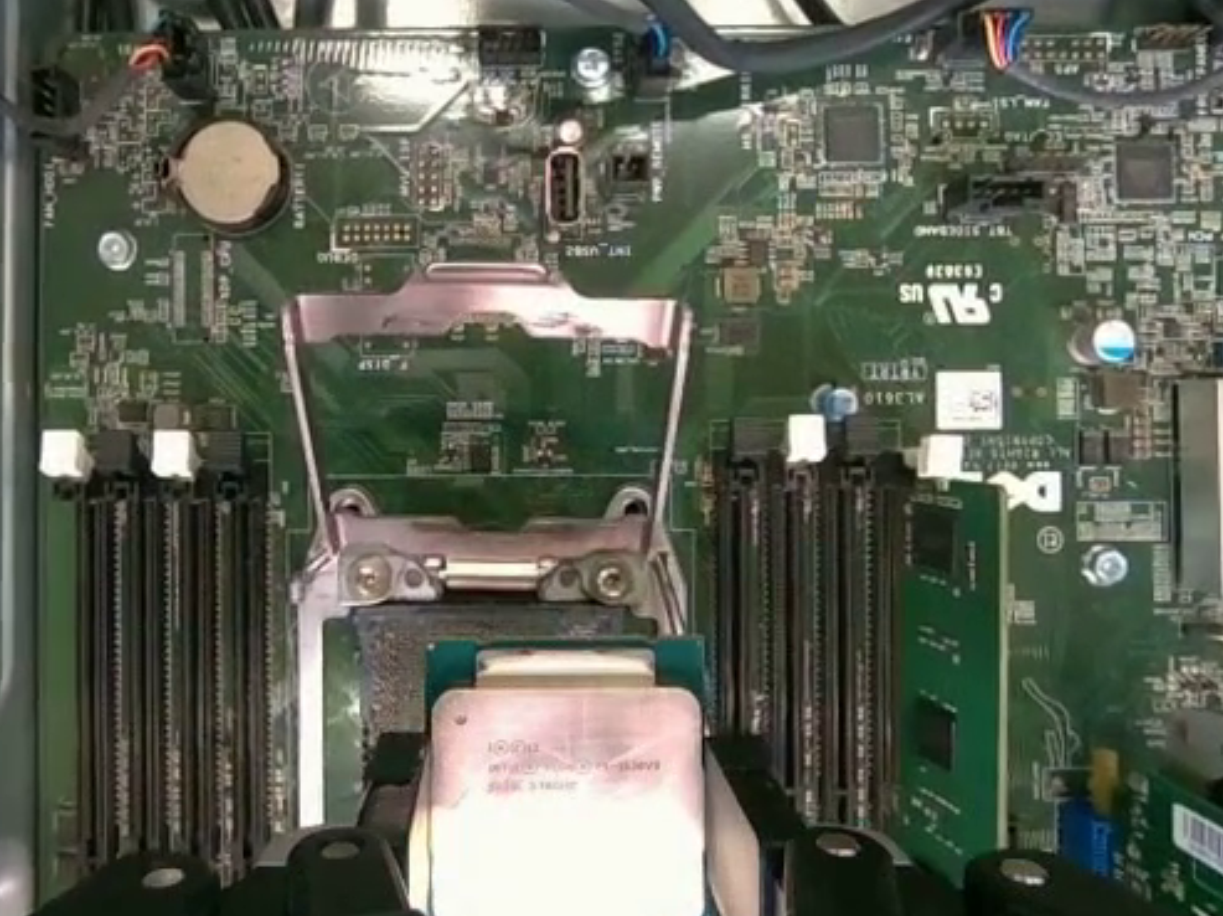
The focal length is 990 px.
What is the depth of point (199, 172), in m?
0.19
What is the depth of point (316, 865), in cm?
10.7
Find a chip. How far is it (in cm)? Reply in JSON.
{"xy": [1144, 160], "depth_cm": 19.3}
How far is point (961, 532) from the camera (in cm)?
16.8
